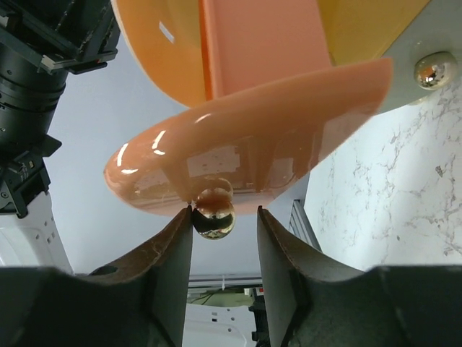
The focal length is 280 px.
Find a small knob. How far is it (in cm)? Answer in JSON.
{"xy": [435, 71], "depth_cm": 17.6}
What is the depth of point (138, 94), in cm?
54.7
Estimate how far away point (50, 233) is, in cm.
34.1
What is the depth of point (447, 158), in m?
0.241
